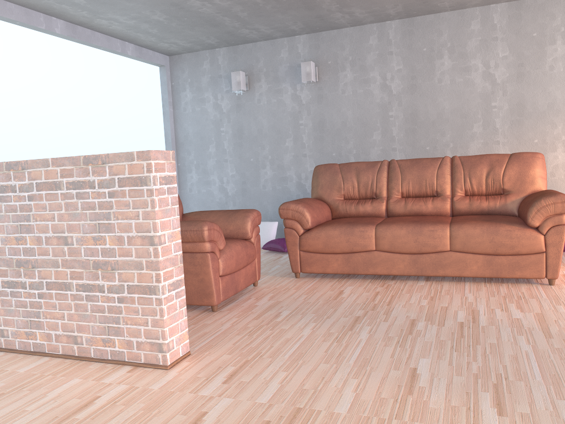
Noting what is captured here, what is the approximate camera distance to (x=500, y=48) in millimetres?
4974

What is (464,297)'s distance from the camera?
3300 millimetres

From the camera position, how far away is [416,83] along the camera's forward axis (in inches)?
209

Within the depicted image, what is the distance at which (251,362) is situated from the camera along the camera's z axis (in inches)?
94.2

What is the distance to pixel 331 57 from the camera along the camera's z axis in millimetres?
5597

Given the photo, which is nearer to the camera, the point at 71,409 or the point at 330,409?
the point at 330,409

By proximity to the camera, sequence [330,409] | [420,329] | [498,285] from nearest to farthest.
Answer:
[330,409] < [420,329] < [498,285]

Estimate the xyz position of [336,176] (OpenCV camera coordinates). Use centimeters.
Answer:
(52, -34, 469)

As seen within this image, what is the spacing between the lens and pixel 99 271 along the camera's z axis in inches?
96.8

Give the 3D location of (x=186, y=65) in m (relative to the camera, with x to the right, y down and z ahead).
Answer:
(-1.23, -1.88, 6.27)

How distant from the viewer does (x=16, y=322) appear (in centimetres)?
270

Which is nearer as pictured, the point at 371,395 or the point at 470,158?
the point at 371,395

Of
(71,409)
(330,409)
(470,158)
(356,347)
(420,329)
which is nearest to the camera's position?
(330,409)

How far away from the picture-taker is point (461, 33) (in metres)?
5.09

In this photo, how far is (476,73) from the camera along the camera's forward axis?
5079 millimetres

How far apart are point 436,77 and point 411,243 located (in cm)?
233

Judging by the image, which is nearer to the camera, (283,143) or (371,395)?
(371,395)

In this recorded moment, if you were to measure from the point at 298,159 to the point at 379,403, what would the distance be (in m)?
4.18

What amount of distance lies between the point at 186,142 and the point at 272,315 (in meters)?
3.78

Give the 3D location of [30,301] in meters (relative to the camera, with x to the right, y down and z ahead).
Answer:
(-1.37, 0.49, 2.65)

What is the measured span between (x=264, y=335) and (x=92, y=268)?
100cm

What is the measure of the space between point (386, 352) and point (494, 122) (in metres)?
3.52

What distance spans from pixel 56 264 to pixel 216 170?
12.5ft
